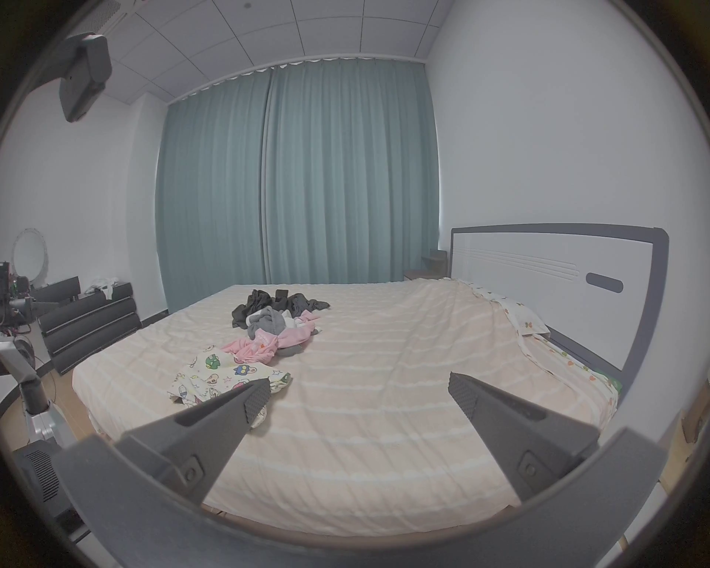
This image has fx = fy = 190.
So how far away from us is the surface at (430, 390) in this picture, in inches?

16.0 inches

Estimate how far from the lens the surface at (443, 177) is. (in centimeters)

157.3 centimeters

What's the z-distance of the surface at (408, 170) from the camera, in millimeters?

1650 millimeters

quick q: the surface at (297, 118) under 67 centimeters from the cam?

No

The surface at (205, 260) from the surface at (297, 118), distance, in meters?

1.761 meters

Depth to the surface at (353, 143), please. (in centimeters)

156.3 centimeters

